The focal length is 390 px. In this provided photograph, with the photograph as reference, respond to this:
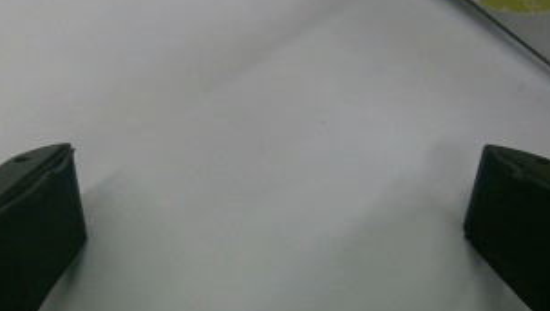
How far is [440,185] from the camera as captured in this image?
0.102 metres

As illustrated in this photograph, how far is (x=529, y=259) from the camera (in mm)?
73

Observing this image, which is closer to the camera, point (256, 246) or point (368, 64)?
point (256, 246)

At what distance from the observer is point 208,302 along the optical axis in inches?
3.38

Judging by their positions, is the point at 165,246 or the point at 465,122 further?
the point at 465,122

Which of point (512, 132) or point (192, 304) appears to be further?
point (512, 132)

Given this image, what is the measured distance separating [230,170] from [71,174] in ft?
0.125

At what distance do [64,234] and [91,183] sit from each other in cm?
2.5

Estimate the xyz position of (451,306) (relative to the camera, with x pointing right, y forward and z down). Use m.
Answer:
(0.039, 0.090, 0.034)

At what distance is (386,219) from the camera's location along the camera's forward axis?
0.319 ft

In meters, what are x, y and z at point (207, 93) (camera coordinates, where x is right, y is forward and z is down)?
(-0.019, 0.109, -0.017)

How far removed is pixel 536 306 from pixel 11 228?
91 millimetres

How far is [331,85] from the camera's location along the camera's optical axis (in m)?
0.113

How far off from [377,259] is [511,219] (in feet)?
0.095

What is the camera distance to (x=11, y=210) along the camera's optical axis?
5.9cm

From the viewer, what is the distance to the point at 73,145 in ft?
0.327

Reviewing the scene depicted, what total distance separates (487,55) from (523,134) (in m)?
0.027

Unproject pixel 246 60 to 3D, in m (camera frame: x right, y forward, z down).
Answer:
(-0.008, 0.114, -0.028)

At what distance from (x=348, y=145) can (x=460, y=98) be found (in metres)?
0.036

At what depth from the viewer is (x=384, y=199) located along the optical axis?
3.91 inches

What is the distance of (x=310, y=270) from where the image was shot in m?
0.091
